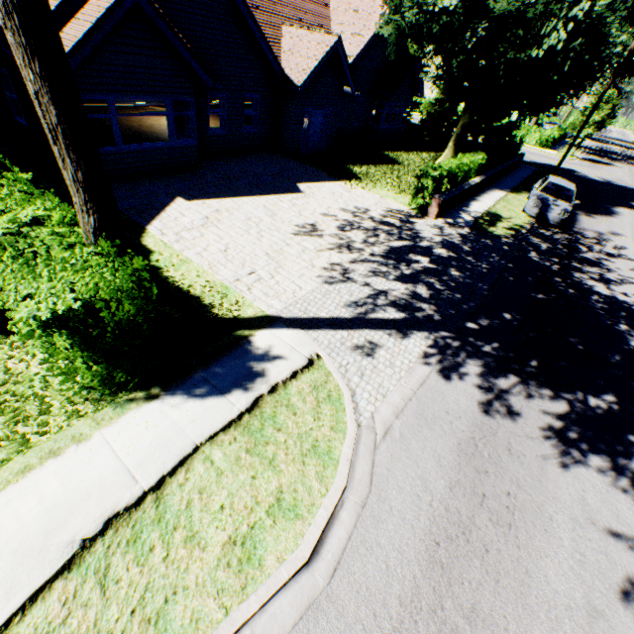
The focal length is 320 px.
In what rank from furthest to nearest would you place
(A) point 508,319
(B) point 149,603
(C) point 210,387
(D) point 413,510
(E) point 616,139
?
(E) point 616,139
(A) point 508,319
(C) point 210,387
(D) point 413,510
(B) point 149,603

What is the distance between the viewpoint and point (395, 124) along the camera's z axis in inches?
1045

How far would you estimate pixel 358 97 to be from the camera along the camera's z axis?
848 inches

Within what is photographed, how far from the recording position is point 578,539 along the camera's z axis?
4.71m

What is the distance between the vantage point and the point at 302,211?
1213 centimetres

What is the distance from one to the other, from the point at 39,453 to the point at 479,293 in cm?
1054

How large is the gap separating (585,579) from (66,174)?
8.94 m

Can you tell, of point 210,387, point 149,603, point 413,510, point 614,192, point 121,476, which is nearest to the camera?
point 149,603

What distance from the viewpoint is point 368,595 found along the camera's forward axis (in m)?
3.84

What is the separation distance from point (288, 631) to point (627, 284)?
1554 cm

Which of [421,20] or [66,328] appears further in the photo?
[421,20]

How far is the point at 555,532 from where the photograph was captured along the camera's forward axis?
4730 mm

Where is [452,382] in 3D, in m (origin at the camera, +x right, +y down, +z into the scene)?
(2.85, 1.39, 6.67)

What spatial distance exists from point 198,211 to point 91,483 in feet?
28.8

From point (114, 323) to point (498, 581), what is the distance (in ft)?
19.8

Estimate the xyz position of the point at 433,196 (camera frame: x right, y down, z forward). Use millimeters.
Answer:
(4905, -5072, 13359)

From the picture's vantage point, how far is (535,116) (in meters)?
19.7

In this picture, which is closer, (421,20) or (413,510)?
(413,510)

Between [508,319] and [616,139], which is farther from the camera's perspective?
[616,139]

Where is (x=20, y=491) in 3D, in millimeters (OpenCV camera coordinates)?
(-3693, 2176, 3945)

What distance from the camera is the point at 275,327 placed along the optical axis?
6.94 m

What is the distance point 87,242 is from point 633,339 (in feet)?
44.4

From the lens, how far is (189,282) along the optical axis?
7750 millimetres
